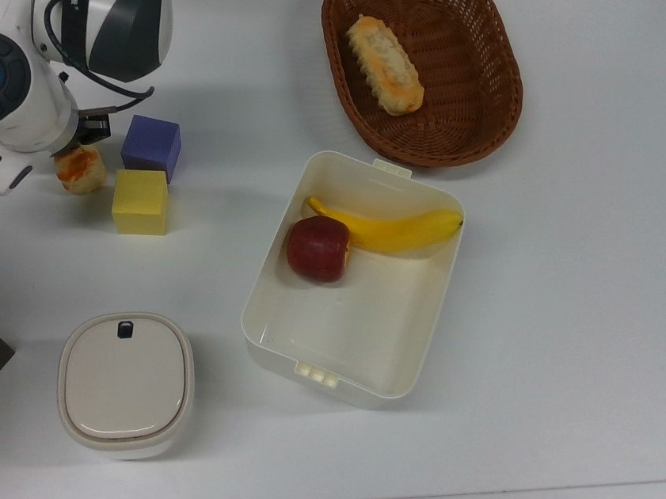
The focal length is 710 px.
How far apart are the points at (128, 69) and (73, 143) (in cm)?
18.1
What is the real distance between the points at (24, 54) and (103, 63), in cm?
8.1
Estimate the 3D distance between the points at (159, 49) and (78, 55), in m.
0.07
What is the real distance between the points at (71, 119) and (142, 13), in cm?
15.1
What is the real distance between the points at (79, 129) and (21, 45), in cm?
22.1
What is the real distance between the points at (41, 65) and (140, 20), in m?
0.09
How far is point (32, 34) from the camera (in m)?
0.61
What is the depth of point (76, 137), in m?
0.78
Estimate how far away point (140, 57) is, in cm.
62.1
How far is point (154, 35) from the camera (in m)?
0.61
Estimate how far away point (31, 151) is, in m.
0.69
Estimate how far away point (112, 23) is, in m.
0.60
